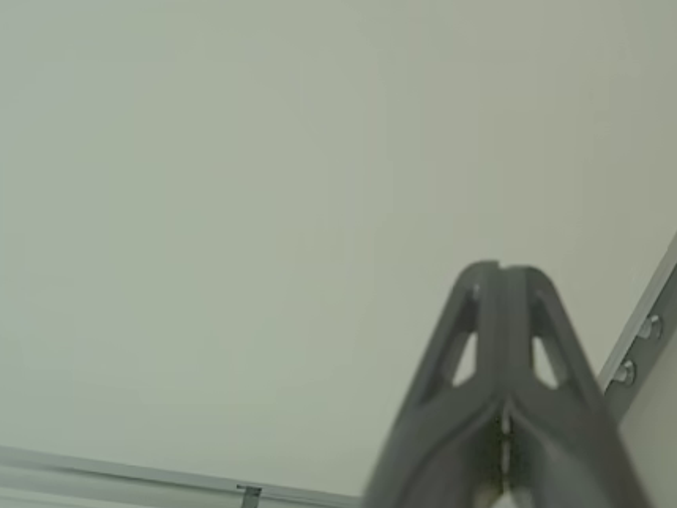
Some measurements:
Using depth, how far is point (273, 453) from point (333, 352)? About 0.200 m, straight-line.
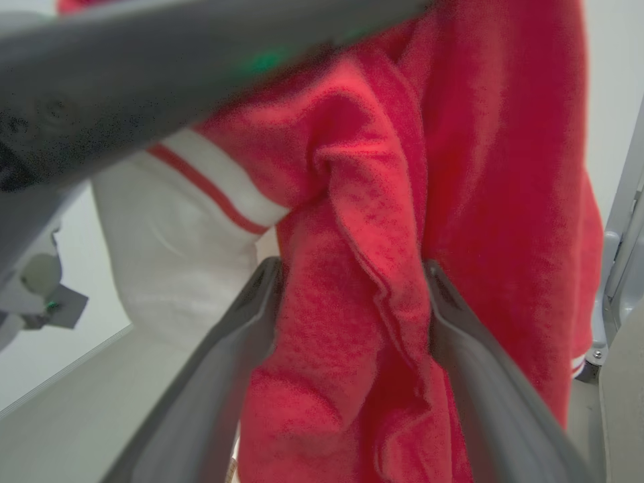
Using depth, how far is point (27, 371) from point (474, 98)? About 0.916 m, straight-line.
